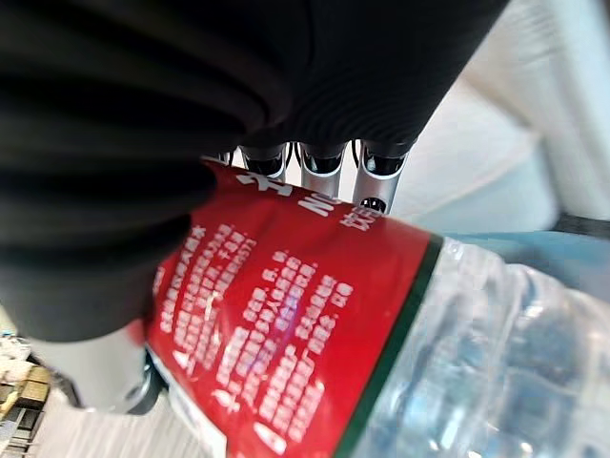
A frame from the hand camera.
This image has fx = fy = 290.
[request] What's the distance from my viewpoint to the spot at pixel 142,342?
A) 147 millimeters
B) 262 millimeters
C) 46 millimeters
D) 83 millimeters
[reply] D) 83 millimeters
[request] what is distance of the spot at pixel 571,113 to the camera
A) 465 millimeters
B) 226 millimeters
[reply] B) 226 millimeters
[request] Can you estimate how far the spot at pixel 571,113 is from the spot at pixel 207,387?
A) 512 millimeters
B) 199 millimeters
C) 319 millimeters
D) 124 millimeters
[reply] C) 319 millimeters
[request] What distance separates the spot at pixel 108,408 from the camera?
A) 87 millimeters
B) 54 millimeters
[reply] A) 87 millimeters
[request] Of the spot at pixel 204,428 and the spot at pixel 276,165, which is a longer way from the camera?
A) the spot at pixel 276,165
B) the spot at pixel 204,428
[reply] A) the spot at pixel 276,165
